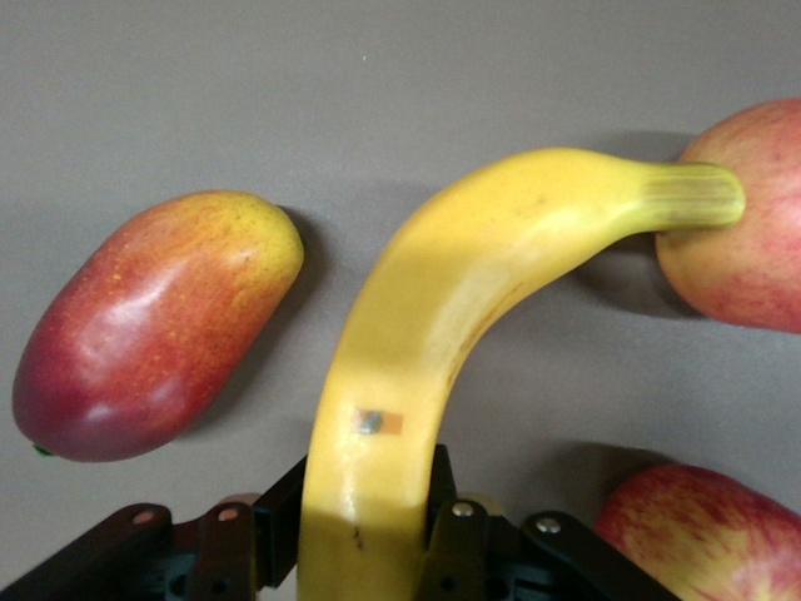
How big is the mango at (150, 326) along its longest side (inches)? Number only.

4.4

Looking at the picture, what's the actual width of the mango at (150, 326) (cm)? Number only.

6.0

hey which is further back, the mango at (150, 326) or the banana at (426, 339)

mango

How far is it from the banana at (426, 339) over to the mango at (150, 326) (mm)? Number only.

95

